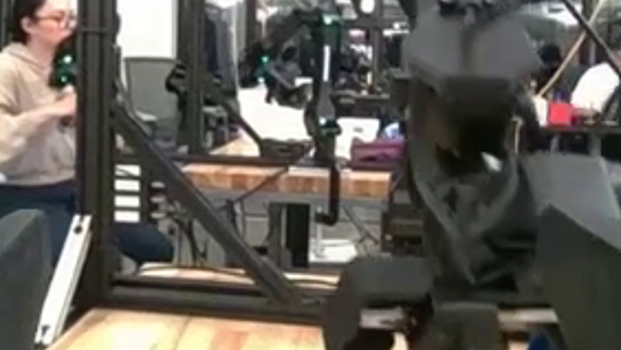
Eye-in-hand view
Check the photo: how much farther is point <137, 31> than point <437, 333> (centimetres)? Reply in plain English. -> Estimated 322.0 centimetres.
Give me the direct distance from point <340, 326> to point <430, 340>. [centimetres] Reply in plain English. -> Around 4.2 centimetres.
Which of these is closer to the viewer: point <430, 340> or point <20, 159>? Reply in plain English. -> I'd say point <430, 340>.
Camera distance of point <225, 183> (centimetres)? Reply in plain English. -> Roughly 160.6 centimetres from the viewpoint.
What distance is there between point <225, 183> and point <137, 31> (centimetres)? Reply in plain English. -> About 220.4 centimetres.
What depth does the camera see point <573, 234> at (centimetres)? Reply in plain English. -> I'd say 10.2 centimetres.
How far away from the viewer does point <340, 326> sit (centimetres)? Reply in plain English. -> Close to 35.3 centimetres.
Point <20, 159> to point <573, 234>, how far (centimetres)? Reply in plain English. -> Roughly 205.1 centimetres.
